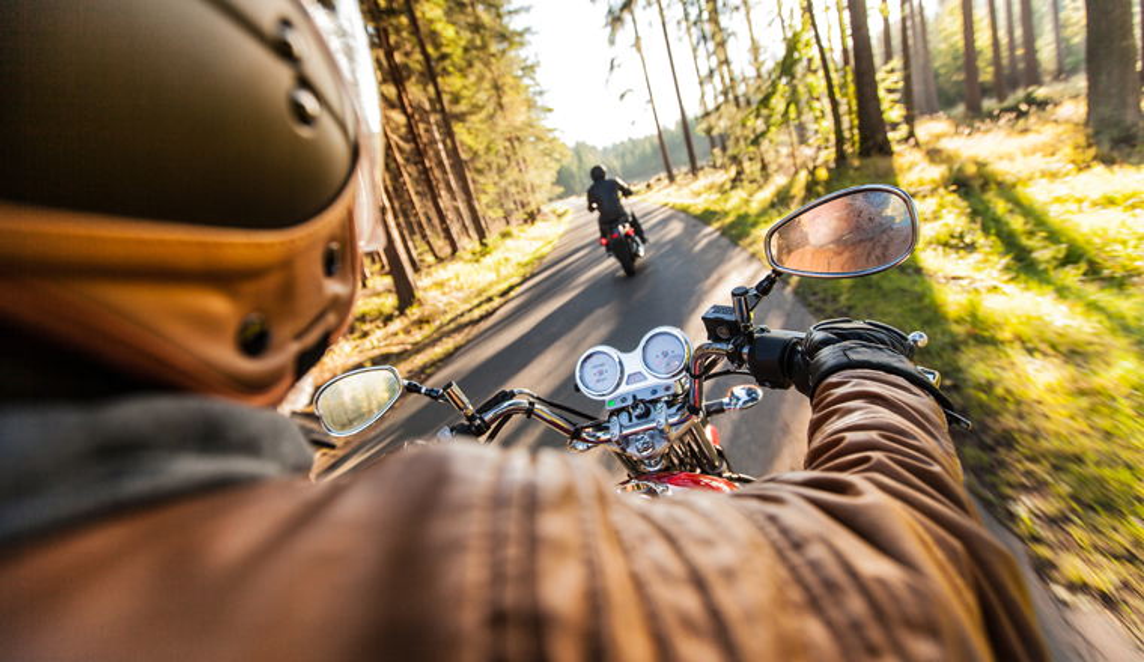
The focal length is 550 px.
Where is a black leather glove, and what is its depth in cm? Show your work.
Location: (857, 354)
Edges: (803, 348), (949, 399)
Span in pixels = √((949 - 803)² + (399 - 348)²) = 155 px
Physical span ≈ 13.9 cm
Distance = focal length · physical span / span in pixels = 550 · 13.9 / 155 = 49.3 cm
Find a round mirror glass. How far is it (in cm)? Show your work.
Location: (845, 235)
Edges: (768, 252), (915, 220)
Span in pixels = √((915 - 768)² + (252 - 220)²) = 150 px
Physical span ≈ 14.1 cm
Distance = focal length · physical span / span in pixels = 550 · 14.1 / 150 = 51.7 cm
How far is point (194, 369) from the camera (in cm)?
32.0
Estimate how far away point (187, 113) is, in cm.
34.7
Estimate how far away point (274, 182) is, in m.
0.37
